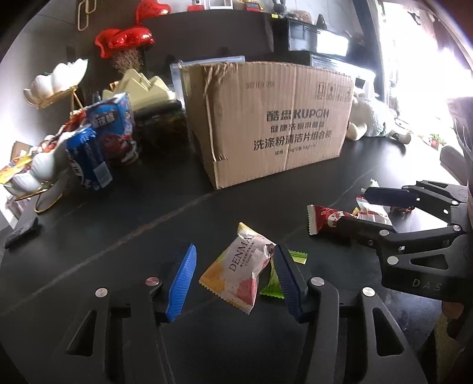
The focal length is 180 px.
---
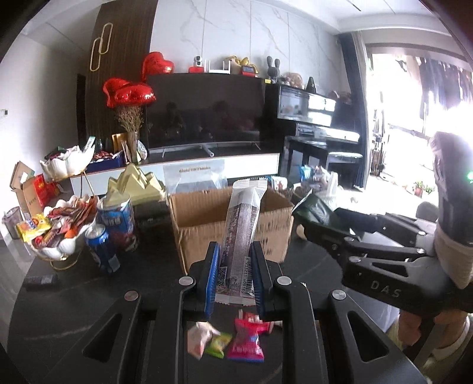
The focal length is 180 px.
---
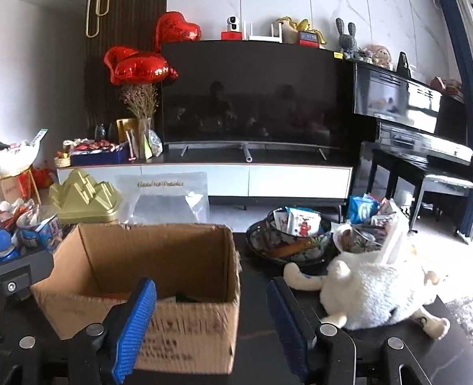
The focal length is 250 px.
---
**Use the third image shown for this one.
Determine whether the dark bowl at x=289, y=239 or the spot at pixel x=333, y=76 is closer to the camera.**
dark bowl at x=289, y=239

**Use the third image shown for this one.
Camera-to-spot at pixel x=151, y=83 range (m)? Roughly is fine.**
1.32

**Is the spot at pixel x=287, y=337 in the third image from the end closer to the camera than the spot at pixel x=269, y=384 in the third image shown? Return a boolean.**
True

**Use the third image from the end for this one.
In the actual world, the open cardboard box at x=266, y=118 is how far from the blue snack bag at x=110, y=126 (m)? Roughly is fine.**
0.26

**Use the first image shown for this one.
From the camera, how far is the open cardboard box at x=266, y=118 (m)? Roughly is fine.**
0.18

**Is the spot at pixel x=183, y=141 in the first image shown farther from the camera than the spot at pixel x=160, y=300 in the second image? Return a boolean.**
True

